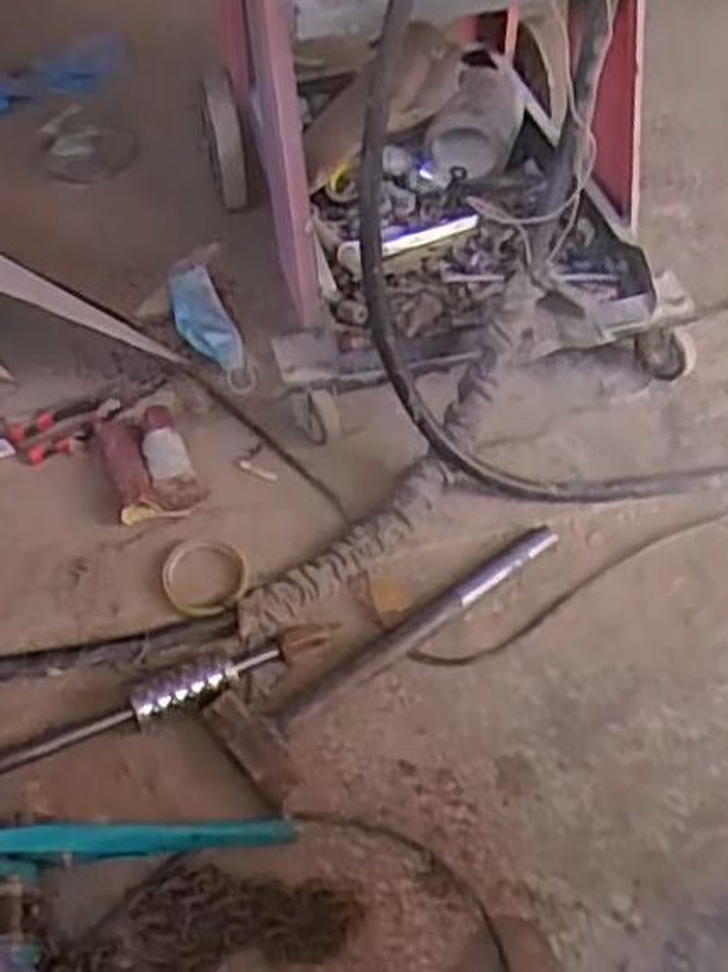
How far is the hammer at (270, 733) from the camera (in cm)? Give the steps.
Edges: (263, 798), (542, 525)
Real span across the view ≈ 36.6 cm
Span in pixels = √((542 - 263)² + (798 - 525)²) = 390 px
Focal length ≈ 1060 px
Depth = focal length · real span / span in pixels = 1060 · 36.6 / 390 = 99.5 cm
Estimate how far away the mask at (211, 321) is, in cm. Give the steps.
Edges: (177, 269), (244, 395)
Real span across the view ≈ 17.5 cm
Span in pixels = √((244 - 177)² + (395 - 269)²) = 143 px
Depth = focal length · real span / span in pixels = 1060 · 17.5 / 143 = 129.7 cm
